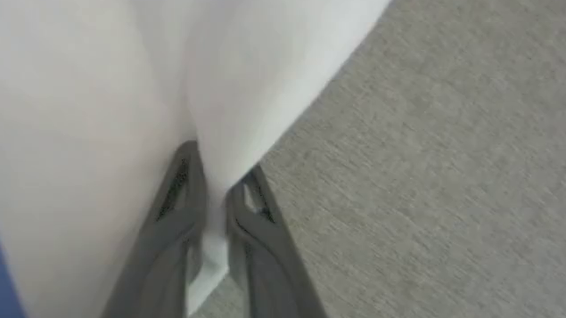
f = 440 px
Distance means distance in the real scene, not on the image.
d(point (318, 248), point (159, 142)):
57 millimeters
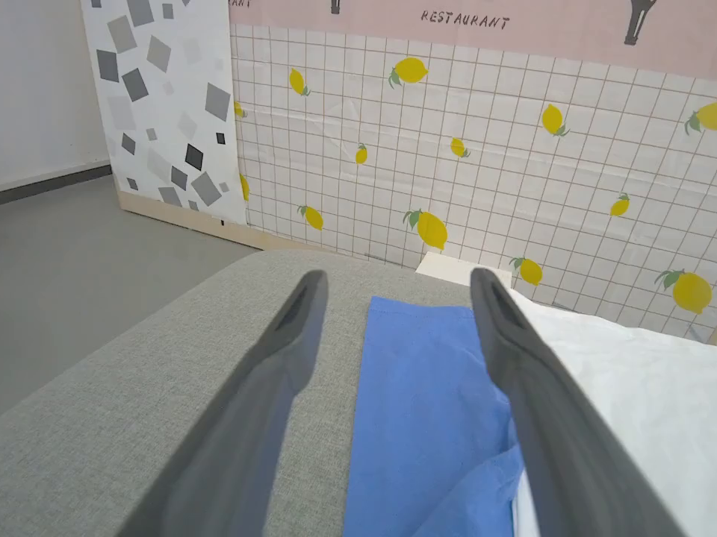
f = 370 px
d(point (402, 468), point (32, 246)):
1429 millimeters
